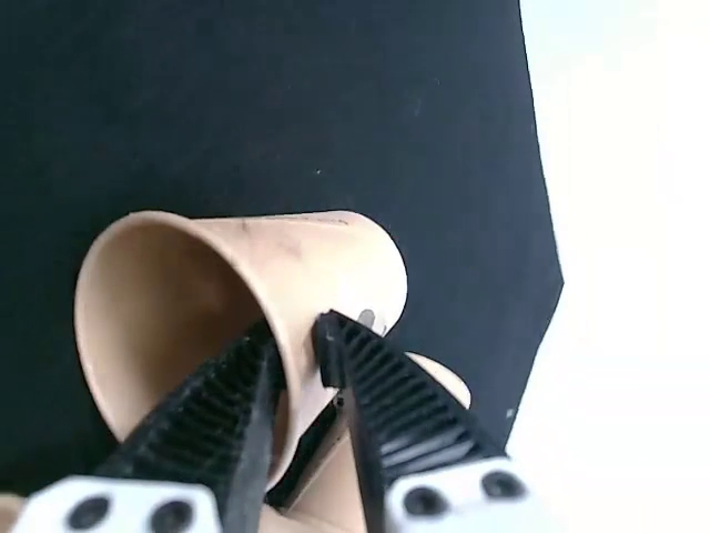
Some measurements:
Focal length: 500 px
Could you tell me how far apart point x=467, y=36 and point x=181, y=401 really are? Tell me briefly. ~11 inches
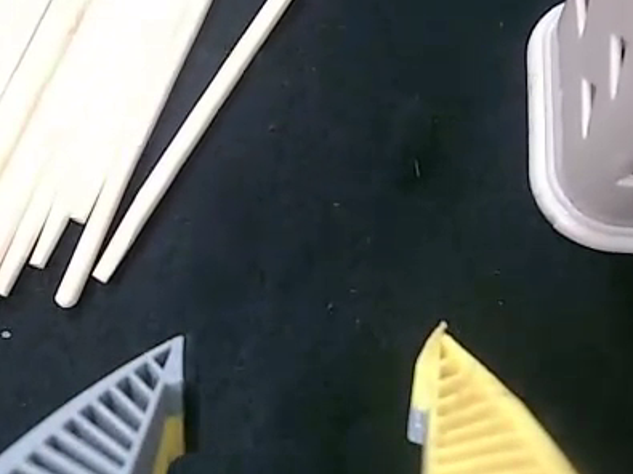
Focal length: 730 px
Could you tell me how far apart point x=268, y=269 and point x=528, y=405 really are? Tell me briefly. ~3 inches
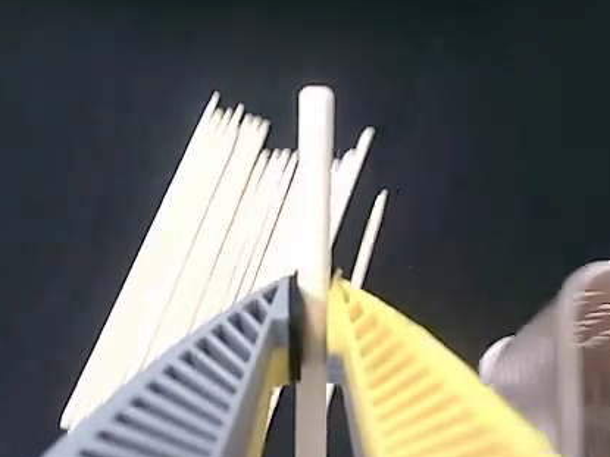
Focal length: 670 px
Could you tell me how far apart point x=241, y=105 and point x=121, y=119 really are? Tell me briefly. ~3 inches
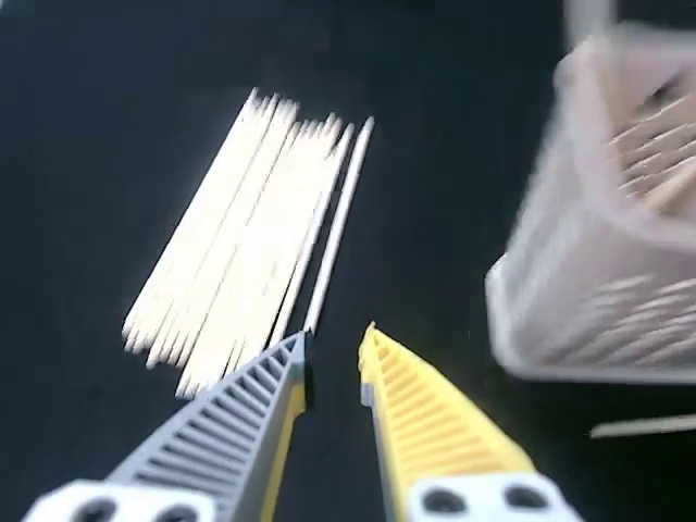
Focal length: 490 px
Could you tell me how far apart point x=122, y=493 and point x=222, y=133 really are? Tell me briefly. ~12 inches
